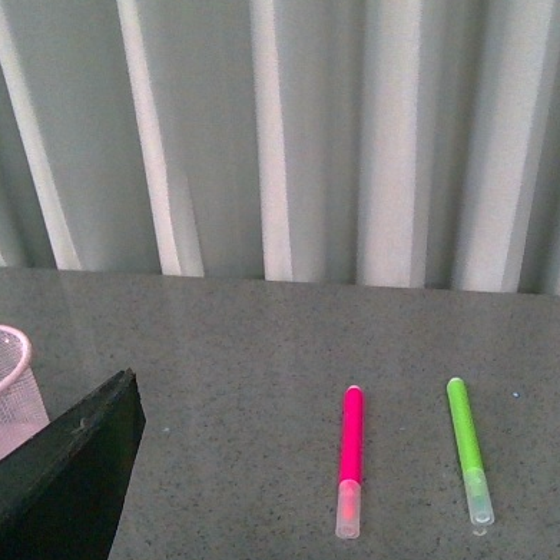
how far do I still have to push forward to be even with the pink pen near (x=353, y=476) around 7.8 inches
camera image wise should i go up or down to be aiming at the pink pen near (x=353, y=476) down
